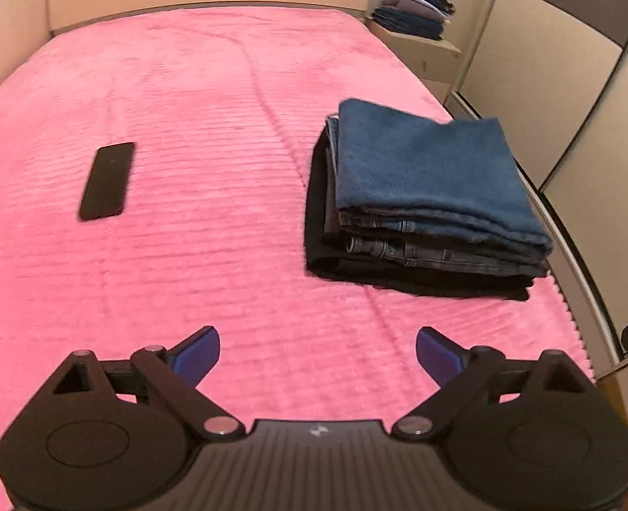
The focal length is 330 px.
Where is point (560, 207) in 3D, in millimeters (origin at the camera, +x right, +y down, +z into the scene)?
(978, -197, 1038)

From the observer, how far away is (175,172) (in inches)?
17.98

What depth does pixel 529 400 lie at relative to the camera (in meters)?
0.060

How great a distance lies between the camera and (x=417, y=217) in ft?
1.159

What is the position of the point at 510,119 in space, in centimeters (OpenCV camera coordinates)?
(85.5, -60.6, 117.6)

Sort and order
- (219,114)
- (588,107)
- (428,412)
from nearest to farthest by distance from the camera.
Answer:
(428,412), (219,114), (588,107)

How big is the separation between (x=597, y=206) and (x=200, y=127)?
1.279 metres

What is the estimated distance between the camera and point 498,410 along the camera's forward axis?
6.0 cm

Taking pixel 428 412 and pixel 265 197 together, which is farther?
pixel 265 197

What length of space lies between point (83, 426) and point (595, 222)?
1384 mm

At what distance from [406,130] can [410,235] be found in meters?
0.178

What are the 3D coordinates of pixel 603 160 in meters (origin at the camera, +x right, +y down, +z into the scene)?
(1.022, -0.348, 0.800)

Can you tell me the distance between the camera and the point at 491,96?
4.071 feet

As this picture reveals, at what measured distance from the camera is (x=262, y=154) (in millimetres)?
496

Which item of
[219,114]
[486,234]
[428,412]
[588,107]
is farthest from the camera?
[588,107]

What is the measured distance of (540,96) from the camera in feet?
3.241

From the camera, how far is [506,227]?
357 mm

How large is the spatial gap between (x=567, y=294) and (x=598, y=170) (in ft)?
1.666

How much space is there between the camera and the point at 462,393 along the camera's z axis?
2.83 inches

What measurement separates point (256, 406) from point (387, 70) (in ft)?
2.692

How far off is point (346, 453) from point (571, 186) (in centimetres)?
137.1

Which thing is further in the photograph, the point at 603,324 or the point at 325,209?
the point at 603,324
